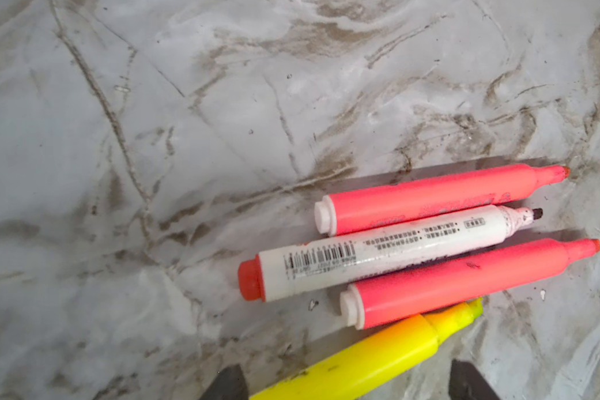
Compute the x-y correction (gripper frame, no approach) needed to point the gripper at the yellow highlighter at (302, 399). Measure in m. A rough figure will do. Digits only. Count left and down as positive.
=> (0.02, 0.04)
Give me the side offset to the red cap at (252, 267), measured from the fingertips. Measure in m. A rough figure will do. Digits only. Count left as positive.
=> 0.03
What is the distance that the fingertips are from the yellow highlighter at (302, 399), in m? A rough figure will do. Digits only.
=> 0.04
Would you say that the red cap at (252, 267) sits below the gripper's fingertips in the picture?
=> no
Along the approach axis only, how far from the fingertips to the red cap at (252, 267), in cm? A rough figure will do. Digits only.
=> 5
